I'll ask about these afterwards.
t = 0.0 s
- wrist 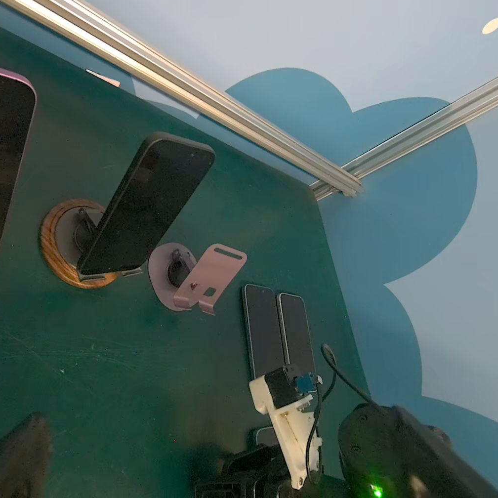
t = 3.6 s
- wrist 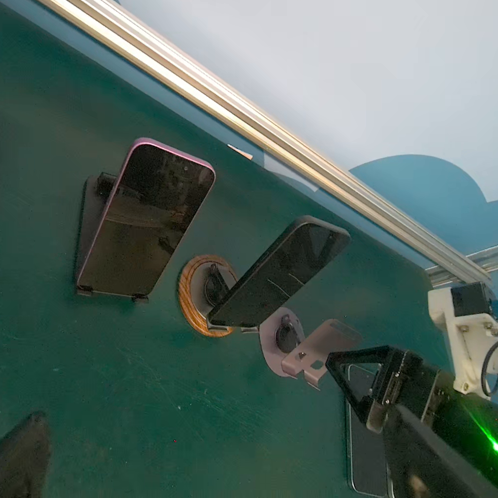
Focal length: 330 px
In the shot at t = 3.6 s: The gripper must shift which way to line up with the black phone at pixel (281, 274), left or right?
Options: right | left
right
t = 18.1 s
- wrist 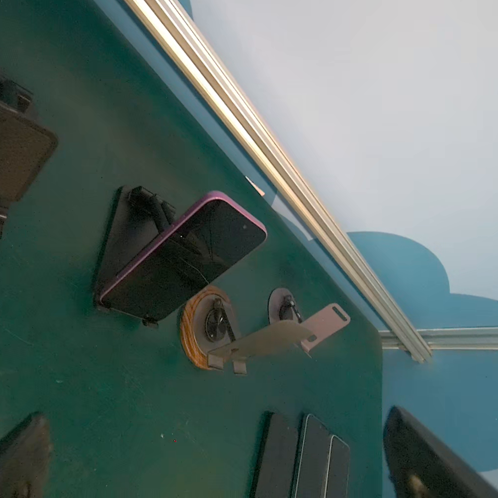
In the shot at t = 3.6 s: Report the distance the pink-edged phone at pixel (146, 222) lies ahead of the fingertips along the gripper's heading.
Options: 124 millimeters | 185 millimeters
185 millimeters
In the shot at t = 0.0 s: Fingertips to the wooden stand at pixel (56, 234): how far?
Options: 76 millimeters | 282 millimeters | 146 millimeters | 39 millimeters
282 millimeters
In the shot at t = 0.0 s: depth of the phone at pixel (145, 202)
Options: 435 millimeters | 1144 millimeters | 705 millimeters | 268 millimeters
268 millimeters
